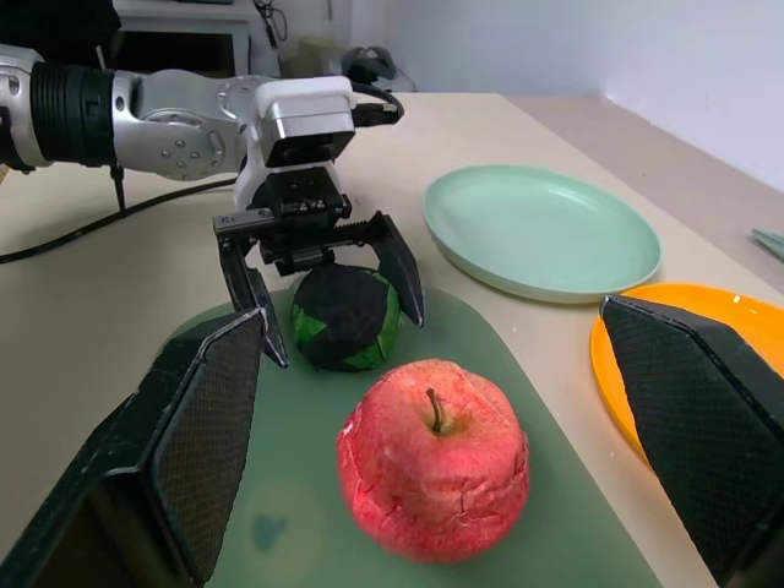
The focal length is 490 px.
Operator: Would you mind estimating how wide the pink-red apple is in centimetres? Answer in JSON.
Robot: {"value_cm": 7.2}
Operator: How far away does the pink-red apple sit from the point where this was shot in centimetres? Answer in JSON.
Robot: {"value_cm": 17.3}
